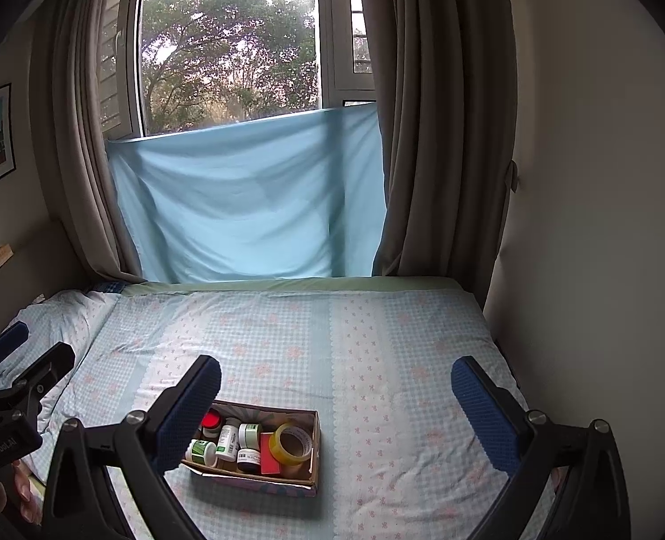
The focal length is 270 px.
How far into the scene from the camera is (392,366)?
27.72 inches

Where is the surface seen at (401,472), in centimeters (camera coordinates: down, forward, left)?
(44.0, 46.0, -15.1)

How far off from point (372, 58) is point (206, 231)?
1.00 m

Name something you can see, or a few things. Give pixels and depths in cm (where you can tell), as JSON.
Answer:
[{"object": "tape roll", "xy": [292, 444], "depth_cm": 53.0}, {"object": "wall", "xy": [601, 200]}]

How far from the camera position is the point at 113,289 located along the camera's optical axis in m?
1.00

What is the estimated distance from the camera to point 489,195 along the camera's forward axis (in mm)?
841

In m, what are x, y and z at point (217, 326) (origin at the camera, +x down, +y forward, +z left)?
(0.190, 0.855, 0.391)

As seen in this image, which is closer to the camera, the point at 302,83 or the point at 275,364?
the point at 275,364

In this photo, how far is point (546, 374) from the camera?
60.8 cm

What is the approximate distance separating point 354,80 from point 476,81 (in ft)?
1.48

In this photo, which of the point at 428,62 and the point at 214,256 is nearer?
the point at 428,62

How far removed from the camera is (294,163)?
1.01m

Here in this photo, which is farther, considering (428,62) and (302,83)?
(302,83)

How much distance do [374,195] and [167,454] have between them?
1115 millimetres

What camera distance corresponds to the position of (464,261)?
103.6 centimetres

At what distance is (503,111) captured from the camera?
66.6 cm

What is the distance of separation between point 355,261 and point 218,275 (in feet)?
2.29

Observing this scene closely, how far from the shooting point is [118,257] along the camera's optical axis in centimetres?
104.5
